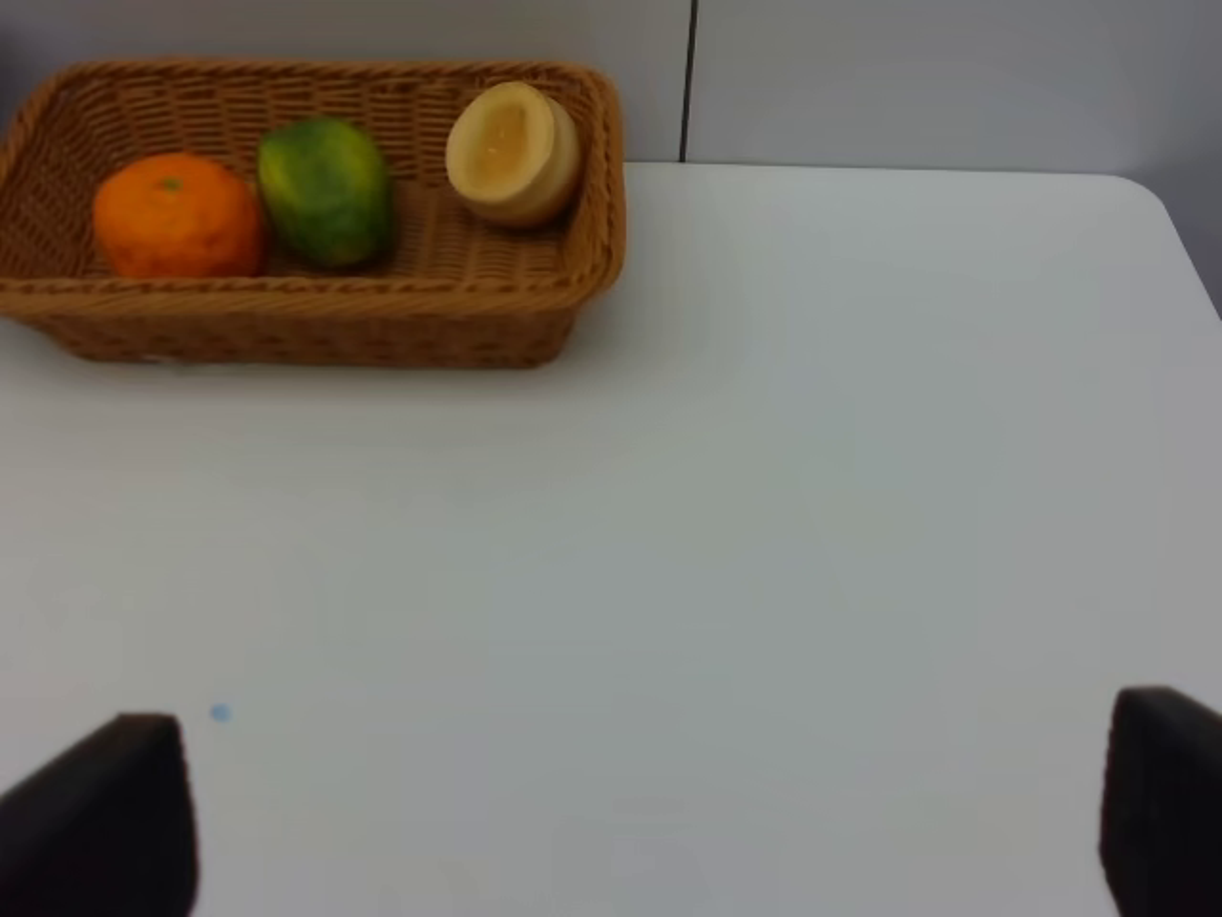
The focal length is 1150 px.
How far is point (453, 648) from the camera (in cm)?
43.3
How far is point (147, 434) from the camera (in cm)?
50.6
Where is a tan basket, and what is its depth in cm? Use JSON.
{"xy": [468, 295], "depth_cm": 47.2}
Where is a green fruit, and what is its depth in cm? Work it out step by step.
Pixel: (325, 176)
Endpoints: (304, 120), (352, 263)
Size in the image = sqrt((352 - 304)^2 + (263 - 120)^2) = 151 px
Actual size ≈ 6.9 cm
Depth = focal length * actual size / size in the image = 1150 * 6.9 / 151 = 52.5 cm
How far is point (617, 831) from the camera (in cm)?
38.5
